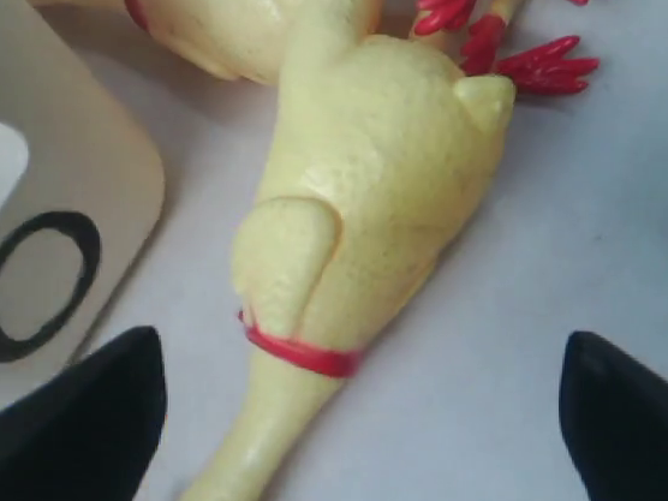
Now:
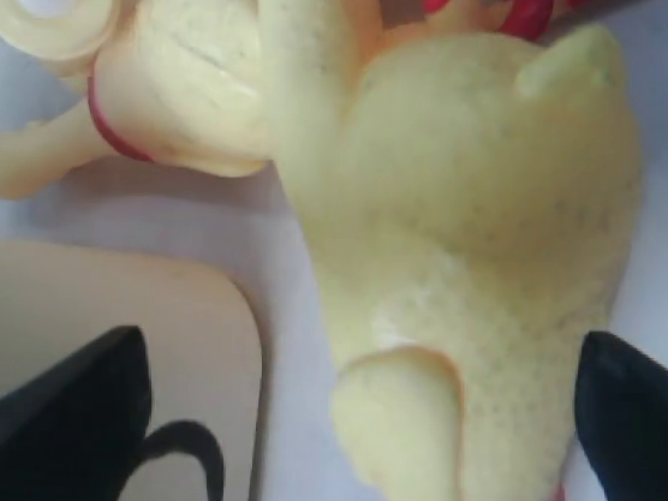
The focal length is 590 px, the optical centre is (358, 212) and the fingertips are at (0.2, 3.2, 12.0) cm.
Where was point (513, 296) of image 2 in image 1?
[396, 193]
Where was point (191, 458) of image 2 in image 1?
[77, 249]
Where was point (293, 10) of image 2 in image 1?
out of view
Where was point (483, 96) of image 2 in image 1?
[436, 79]
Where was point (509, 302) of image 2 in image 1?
[392, 195]
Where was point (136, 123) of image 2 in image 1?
out of view
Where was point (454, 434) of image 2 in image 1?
[320, 268]
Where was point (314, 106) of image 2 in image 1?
[333, 36]
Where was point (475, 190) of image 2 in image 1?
[409, 123]
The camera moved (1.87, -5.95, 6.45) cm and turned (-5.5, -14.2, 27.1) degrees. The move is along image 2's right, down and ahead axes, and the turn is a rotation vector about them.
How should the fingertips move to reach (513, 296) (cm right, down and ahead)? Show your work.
Match in image 1: (396, 193)
Lens distortion: small
Without the rotation = (396, 193) rotated by (5.5, 14.2, -27.1) degrees = (516, 84)
Shift in y = 84 − 296 = -212 px
Pixels from centre = 84 − 212 = -128 px
Depth = (focal length × move down − pixels from centre × move ahead) / shift = (590 × (-5.95) − (-128) × 6.45) / (-212) = (-3510.5 − (-825.6)) / (-212) = -2684.9 / (-212) = 12.7 cm
Right of the camera = (x − centre x) × depth / focal length = (513 − 358) × 12.7 / 590 = 3.3 cm
Down from the camera = (y − centre y) × depth / focal length = (296 − 212) × 12.7 / 590 = 1.8 cm
Offset = (right, down, depth) − fingertips = (3.3, 1.8, 12.7) − (0.2, 3.2, 12.0) = (3.1, -1.4, 0.7) cm
Between the fingers? maybe
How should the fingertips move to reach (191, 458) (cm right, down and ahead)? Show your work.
Match in image 1: (77, 249)
Lens distortion: small
Without the rotation = (77, 249) rotated by (5.5, 14.2, -27.1) degrees = (267, 275)
Shift in y = 275 − 458 = -183 px
Pixels from centre = 275 − 212 = 63 px
Depth = (focal length × move down − pixels from centre × move ahead) / shift = (590 × (-5.95) − 63 × 6.45) / (-183) = (-3510.5 − 406.35) / (-183) = -3916.85 / (-183) = 21.4 cm
Right of the camera = (x − centre x) × depth / focal length = (191 − 358) × 21.4 / 590 = -6.1 cm
Down from the camera = (y − centre y) × depth / focal length = (458 − 212) × 21.4 / 590 = 8.9 cm
Offset = (right, down, depth) − fingertips = (-6.1, 8.9, 21.4) − (0.2, 3.2, 12.0) = (-6.3, 5.7, 9.4) cm
Between the fingers? no
